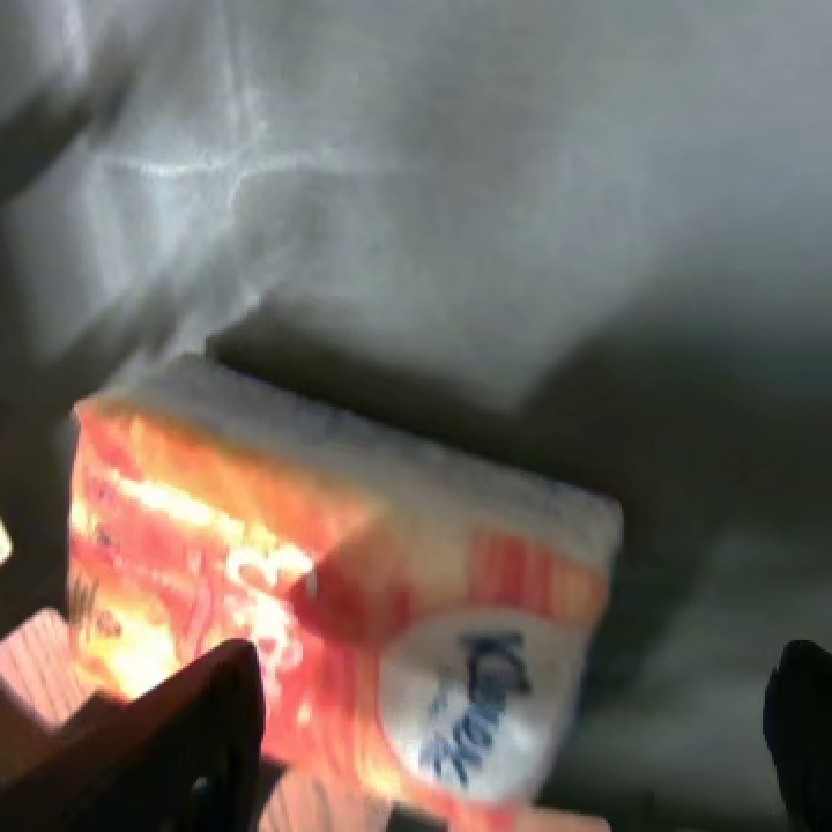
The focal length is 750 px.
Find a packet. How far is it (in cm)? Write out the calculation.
Pixel: (283, 528)
Opposite edges: (73, 502), (577, 678)
Apparent span = √((577 - 73)² + (678 - 502)²) = 534 px
Physical span ≈ 7.3 cm
Depth = focal length · physical span / apparent span = 750 · 7.3 / 534 = 10.3 cm
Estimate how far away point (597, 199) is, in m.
0.099
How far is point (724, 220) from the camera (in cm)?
9.7
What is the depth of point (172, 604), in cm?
10.5
